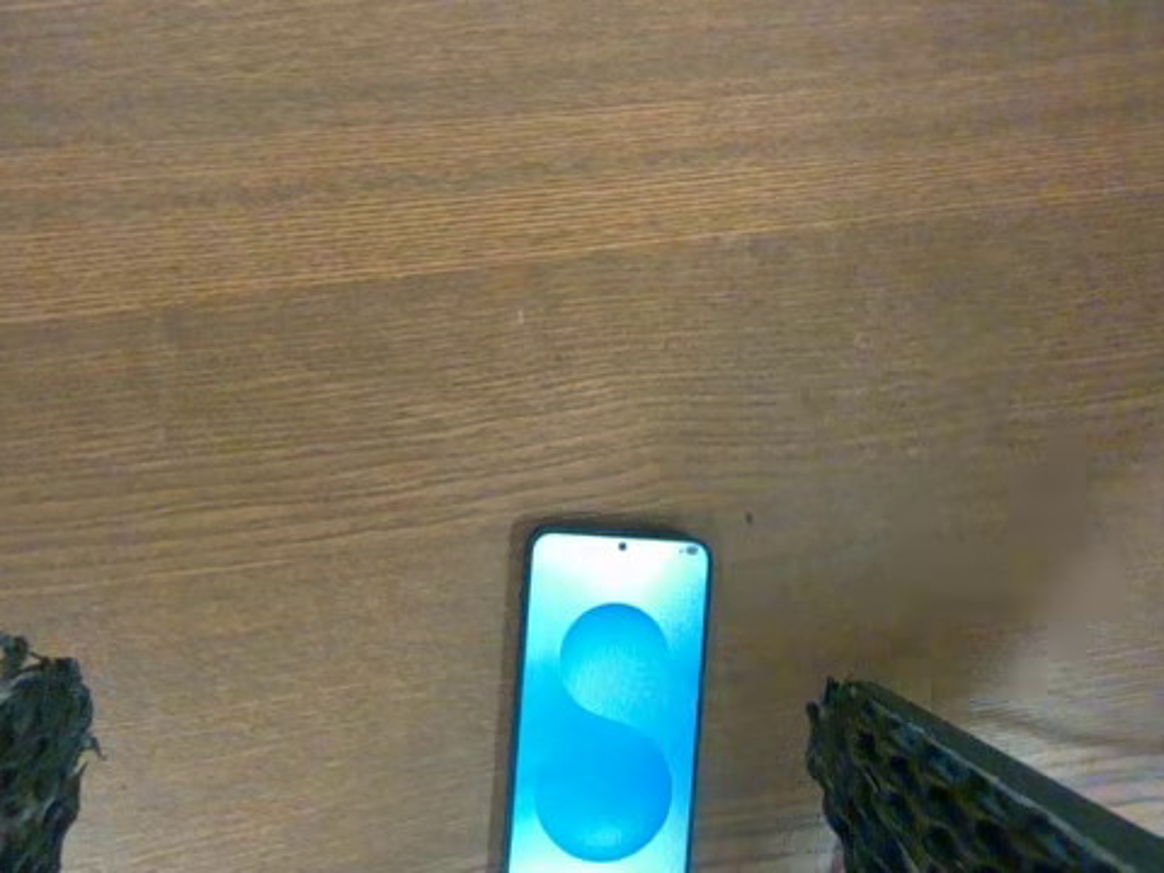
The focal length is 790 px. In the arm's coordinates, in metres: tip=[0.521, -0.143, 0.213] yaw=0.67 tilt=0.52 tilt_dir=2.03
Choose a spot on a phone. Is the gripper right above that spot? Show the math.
Phone: pixel (609, 726)
Where the gripper would land: (397, 549)
Gap right in the picture ≈ 0.086 m
Gap up in the picture ≈ -0.070 m
Picture right, in the arm's axes = (cos(yaw), sin(yaw)) = (cos(0.67), sin(0.67)) = (0.784, 0.621)
Picture up, in the arm's axes = (-sin(yaw), cos(yaw)) = (-0.621, 0.784)
Move = gap right × picture right + gap up × picture up = 0.086 × (0.784, 0.621) + (-0.070) × (-0.621, 0.784) = (0.111, -0.001) m
New position = tip + move = (0.521, -0.143) + (0.111, -0.001) = (0.632, -0.144) m
Length of the move = √(0.111² + (-0.001)²) = 0.111 m
Lined up (within 0.02 m)? 0.111 ≥ 0.02, so no
